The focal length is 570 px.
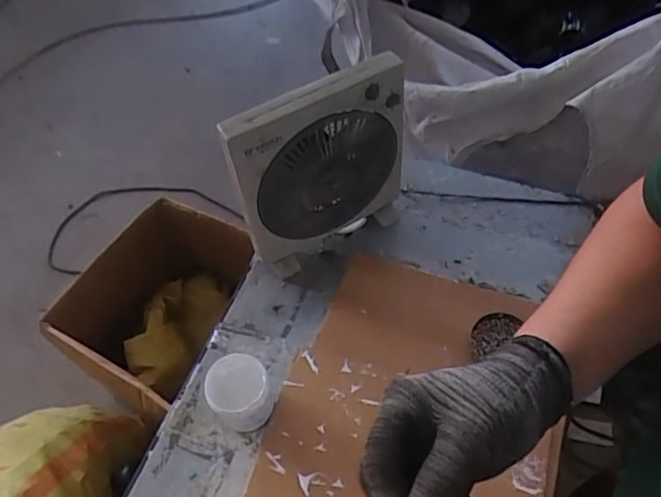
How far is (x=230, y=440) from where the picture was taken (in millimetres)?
915

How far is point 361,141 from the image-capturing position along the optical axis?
0.948 m

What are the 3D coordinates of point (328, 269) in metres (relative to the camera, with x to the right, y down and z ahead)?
(-0.004, 0.039, 1.079)

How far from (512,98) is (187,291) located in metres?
0.931

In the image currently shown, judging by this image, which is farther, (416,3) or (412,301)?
(416,3)

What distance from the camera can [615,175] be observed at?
1.310 m

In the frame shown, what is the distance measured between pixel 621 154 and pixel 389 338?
0.735 metres

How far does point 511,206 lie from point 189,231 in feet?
2.412

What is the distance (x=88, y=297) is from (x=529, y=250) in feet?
3.320

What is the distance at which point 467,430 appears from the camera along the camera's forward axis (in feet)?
1.064

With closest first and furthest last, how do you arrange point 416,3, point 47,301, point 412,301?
point 412,301, point 416,3, point 47,301

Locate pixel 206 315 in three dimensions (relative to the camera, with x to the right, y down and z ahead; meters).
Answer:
(-0.337, 0.183, 1.541)

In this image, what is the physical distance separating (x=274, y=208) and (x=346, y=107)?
0.212 m

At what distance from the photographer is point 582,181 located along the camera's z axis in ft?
4.244

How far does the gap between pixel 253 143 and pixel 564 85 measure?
0.781 meters

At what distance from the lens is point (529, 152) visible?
132.2 cm

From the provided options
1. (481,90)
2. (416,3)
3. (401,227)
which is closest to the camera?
(401,227)

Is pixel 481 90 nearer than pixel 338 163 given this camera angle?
No

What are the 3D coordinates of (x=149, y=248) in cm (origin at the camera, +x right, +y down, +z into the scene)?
(-43.7, 0.1, 136.4)

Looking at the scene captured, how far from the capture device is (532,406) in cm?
35.1

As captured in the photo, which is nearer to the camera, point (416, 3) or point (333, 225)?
point (333, 225)

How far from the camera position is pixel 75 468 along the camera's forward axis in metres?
1.147

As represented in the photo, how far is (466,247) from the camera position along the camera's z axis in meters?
1.082
